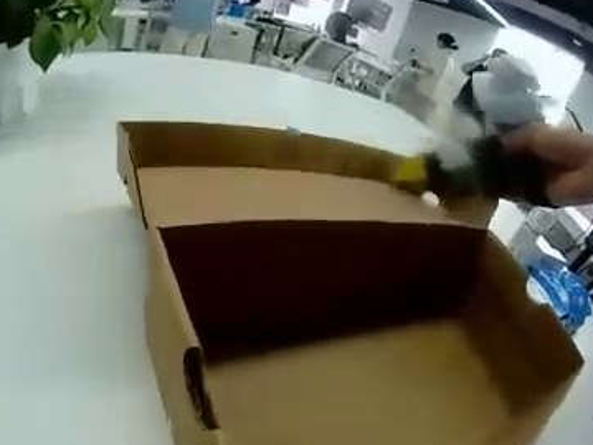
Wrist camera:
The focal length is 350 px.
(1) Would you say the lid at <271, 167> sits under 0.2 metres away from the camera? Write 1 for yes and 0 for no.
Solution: 0
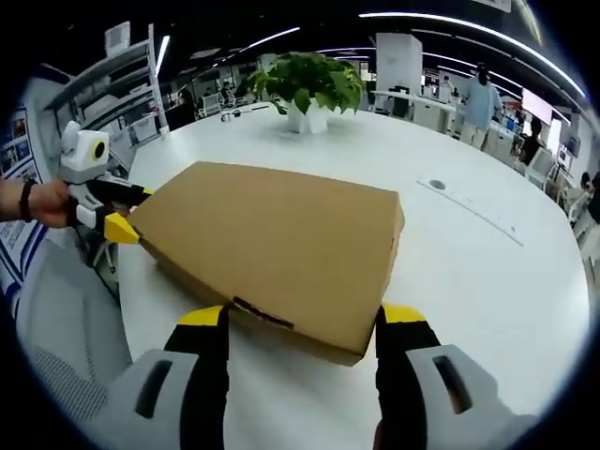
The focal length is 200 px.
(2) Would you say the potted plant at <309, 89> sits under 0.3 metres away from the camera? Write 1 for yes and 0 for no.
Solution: 0
